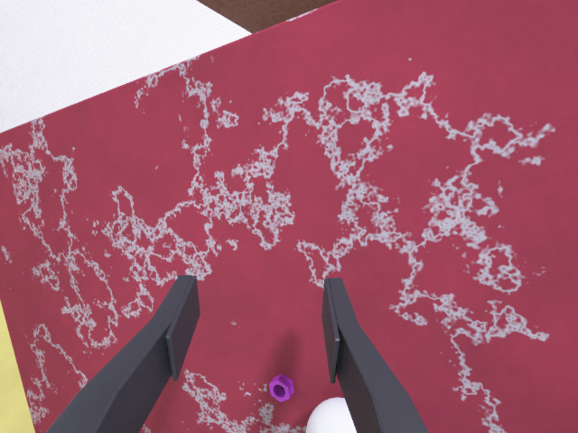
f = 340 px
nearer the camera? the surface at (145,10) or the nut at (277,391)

The nut at (277,391)

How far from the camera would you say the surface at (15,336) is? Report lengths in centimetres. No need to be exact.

~34 cm

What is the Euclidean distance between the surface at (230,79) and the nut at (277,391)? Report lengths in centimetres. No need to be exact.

~19 cm

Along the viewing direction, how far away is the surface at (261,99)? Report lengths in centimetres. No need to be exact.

~19 cm

